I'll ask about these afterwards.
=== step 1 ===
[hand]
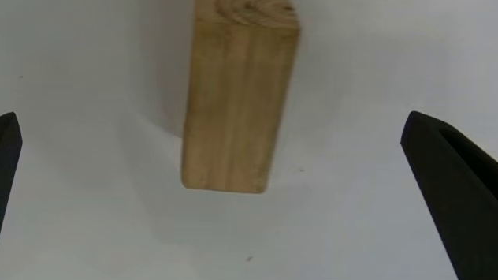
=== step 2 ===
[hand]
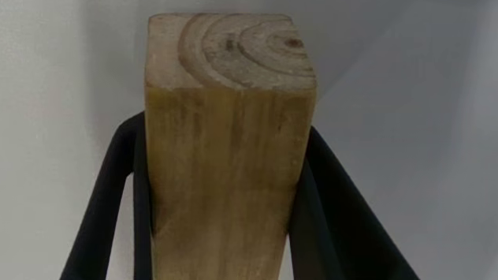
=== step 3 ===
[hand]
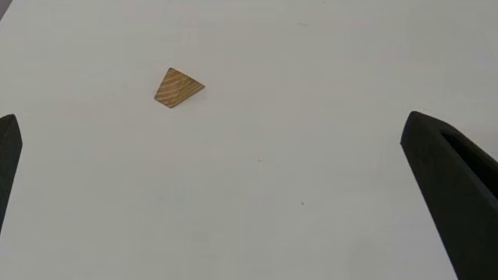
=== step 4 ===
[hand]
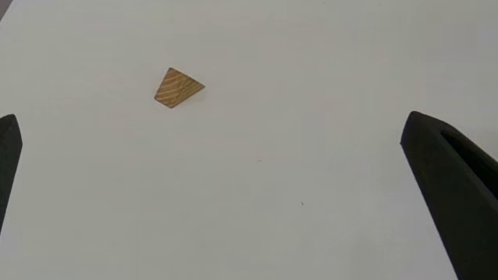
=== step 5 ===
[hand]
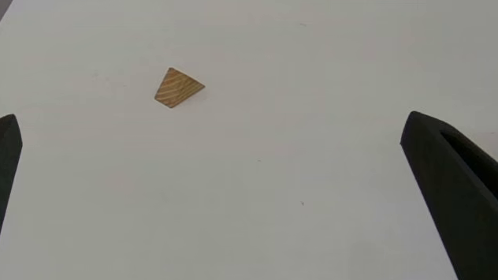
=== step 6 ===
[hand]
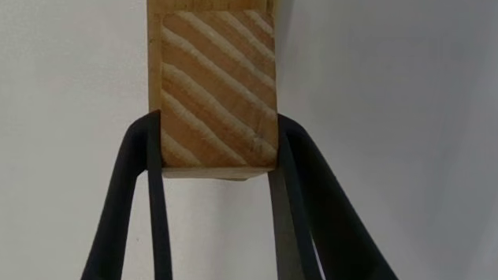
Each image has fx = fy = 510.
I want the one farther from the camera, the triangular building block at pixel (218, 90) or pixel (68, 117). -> Pixel (68, 117).
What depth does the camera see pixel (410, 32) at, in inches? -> 6.6 inches.
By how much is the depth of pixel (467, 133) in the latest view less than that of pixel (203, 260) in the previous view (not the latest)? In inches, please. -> 6.5 inches.
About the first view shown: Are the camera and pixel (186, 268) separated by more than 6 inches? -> Yes.
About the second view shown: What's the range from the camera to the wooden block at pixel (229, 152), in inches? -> 3.7 inches.
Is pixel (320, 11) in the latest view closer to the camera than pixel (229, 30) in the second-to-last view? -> Yes.
